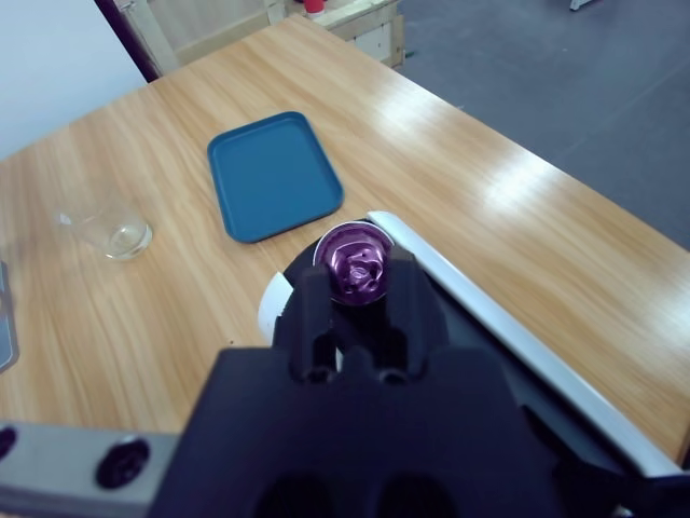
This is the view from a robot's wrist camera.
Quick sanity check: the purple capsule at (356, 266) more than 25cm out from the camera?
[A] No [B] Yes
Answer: A
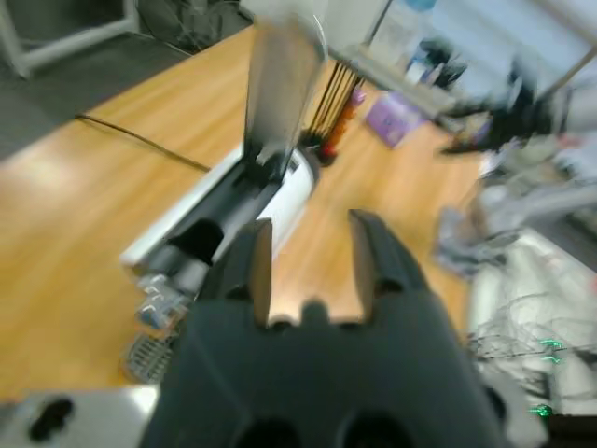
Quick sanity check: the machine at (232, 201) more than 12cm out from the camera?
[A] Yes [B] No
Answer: A
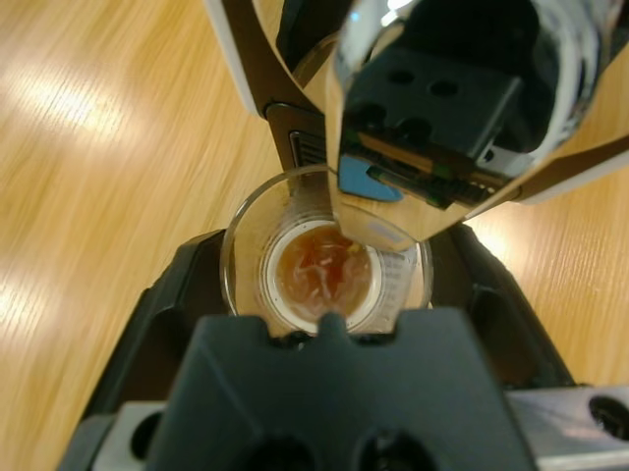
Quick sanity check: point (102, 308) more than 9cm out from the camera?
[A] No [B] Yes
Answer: B
